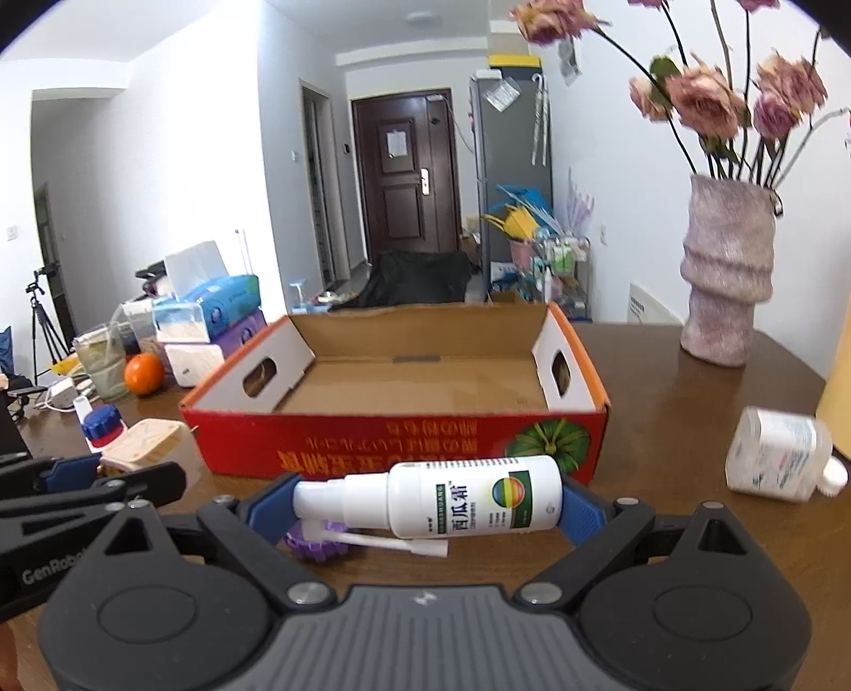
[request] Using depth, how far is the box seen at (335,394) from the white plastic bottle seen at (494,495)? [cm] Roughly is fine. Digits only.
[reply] 34
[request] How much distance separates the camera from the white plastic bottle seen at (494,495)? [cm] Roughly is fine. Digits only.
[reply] 12
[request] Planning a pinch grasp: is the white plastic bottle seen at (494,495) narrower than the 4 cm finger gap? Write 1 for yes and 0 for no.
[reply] 1
